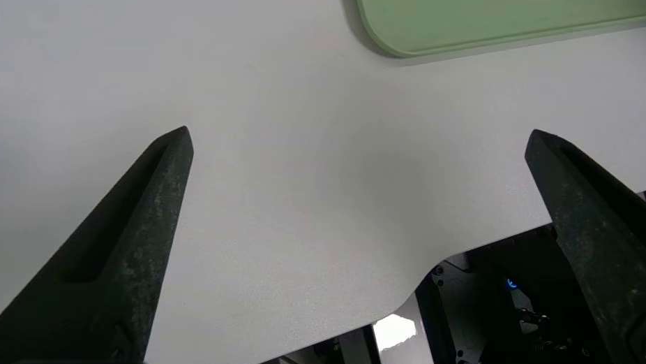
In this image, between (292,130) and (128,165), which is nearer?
(128,165)

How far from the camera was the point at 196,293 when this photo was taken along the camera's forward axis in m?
0.269

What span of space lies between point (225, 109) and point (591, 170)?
22.3 cm

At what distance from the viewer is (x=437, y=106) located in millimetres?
325

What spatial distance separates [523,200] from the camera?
13.28 inches

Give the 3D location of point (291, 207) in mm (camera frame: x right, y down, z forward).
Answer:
(-20, 16, 289)

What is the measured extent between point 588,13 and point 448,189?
0.209 meters

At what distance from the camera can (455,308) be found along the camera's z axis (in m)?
0.436

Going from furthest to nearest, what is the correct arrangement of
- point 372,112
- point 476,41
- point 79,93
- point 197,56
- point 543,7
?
point 543,7, point 476,41, point 372,112, point 197,56, point 79,93

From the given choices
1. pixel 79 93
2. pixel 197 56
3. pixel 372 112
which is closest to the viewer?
pixel 79 93

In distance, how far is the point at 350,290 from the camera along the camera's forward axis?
0.295m

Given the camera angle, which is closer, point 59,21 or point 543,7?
point 59,21

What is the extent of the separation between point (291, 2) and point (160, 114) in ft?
0.383

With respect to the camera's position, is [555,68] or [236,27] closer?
[236,27]

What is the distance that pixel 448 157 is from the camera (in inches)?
12.73

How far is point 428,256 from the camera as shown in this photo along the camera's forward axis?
31.2 cm

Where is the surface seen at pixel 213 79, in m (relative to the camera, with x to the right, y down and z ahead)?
(-0.069, -0.065, 0.283)

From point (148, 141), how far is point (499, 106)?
0.252m

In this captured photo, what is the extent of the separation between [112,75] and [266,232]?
132mm

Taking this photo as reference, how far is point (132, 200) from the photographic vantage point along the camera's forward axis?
0.304 feet

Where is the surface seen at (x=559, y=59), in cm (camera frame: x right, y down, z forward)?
(19.4, -10.0, 36.0)

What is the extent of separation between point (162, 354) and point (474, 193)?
22.9 centimetres

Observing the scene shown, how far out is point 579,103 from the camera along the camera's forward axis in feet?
1.186
